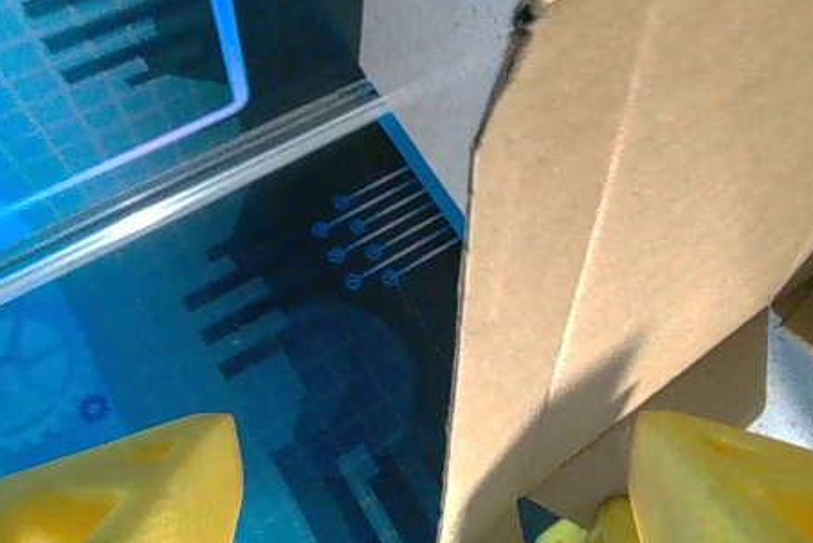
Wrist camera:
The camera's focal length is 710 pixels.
whats the distance to the carton at (716, 51) from the gripper fingers
Roughly is fine.
About 8cm.

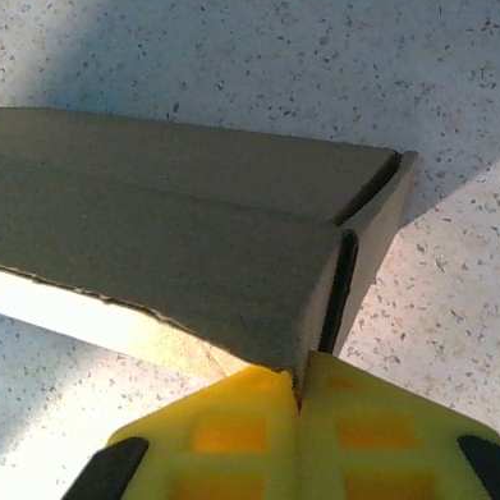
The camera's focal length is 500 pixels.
whats the distance to the box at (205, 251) from the gripper fingers
Roughly is fine.
About 3cm.

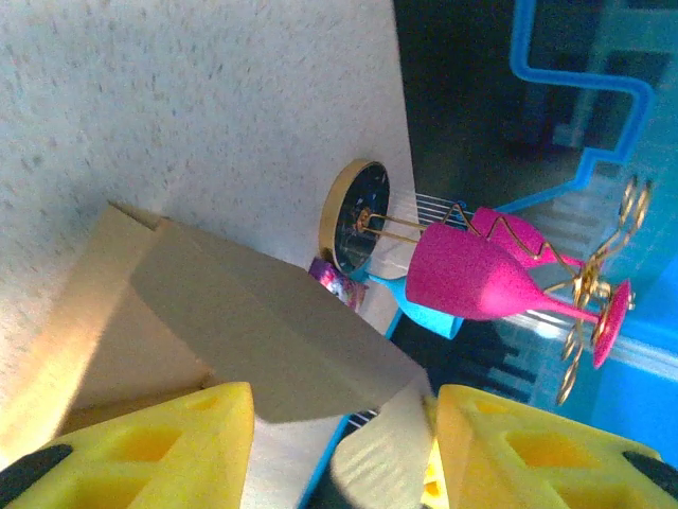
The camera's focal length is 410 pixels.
whats the distance to the cardboard at (184, 310) from the gripper fingers
Roughly is fine.
About 13cm.

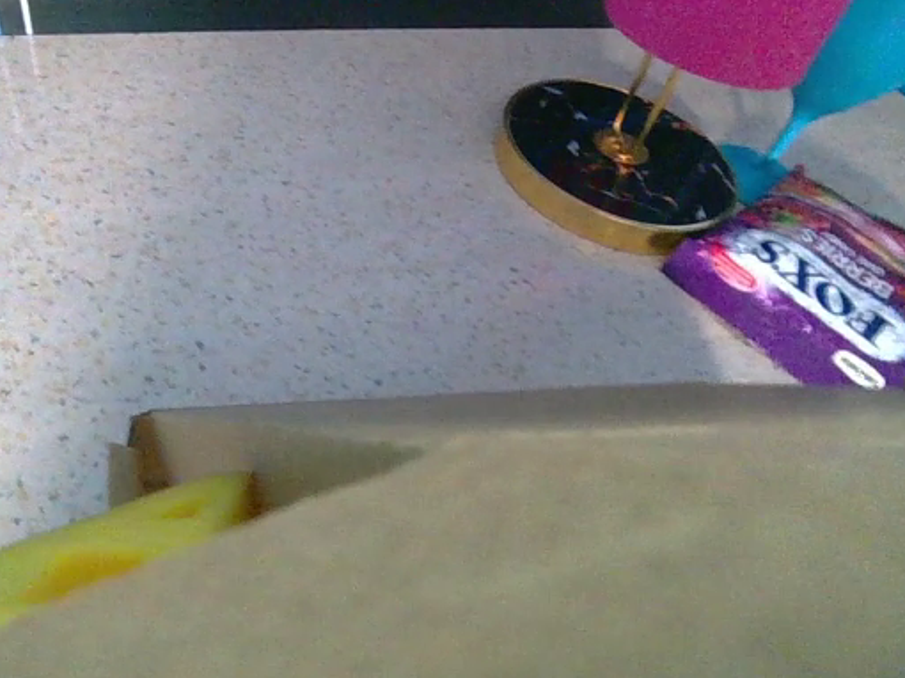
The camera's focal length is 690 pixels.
whats the distance to the small purple packet from the gripper fingers
Roughly is fine.
About 37cm.

